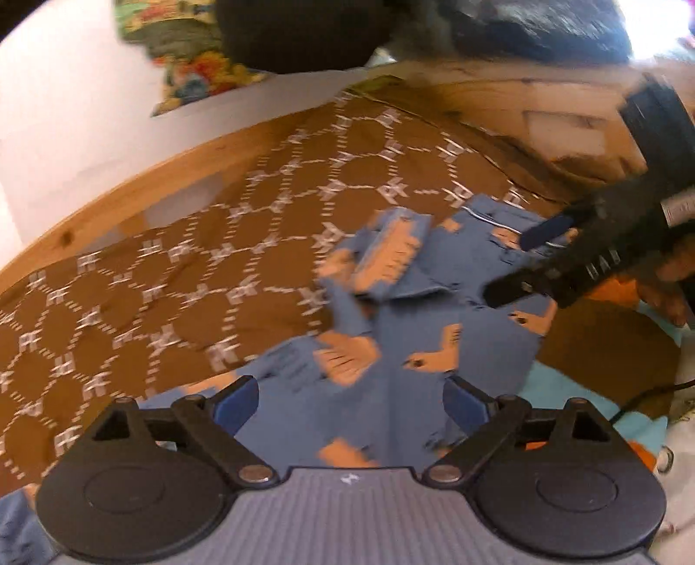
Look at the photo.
**Question:** Between the surface at (110, 371) and the surface at (148, 63), what's the distance?
**Answer:** About 50.2 centimeters.

**Question:** What distance separates the surface at (342, 536) from the camera?
**Answer:** About 4.2 centimeters.

**Question:** Along the viewing direction, how far away is the surface at (211, 312)?
**Answer:** About 29.4 centimeters.

**Question:** How far is the surface at (441, 127) from where the picture was taken?
**Answer:** About 38.0 centimeters.

**Question:** Is the surface at (110, 371) out past 56 centimeters from the camera? Write 1 for yes and 0 for no.
**Answer:** 0

